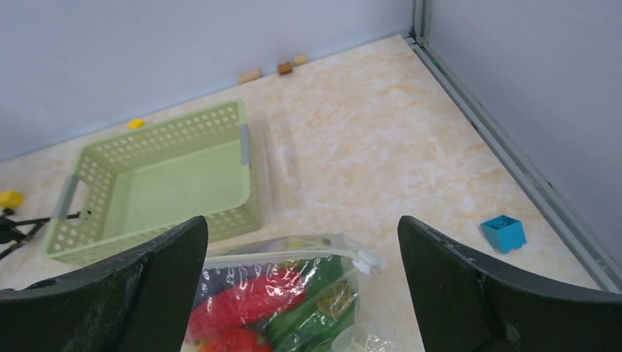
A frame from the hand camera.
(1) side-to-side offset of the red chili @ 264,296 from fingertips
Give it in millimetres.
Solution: Something like 32 millimetres left.
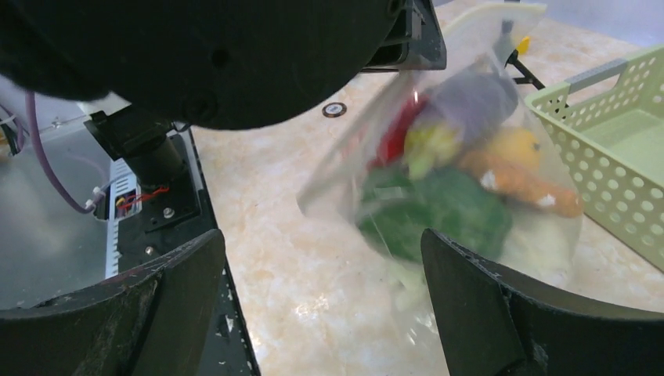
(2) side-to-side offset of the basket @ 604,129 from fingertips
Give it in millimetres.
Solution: Something like 345 millimetres right.
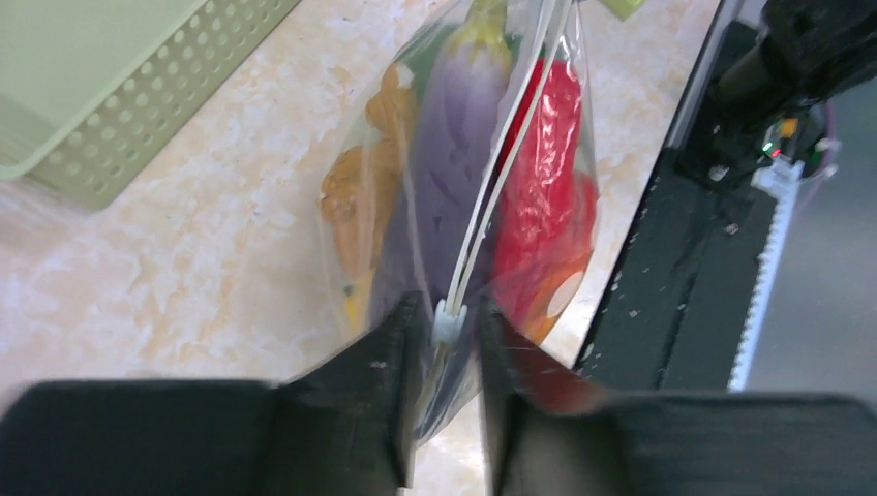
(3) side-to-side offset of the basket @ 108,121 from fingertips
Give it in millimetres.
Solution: Something like 208 millimetres left.
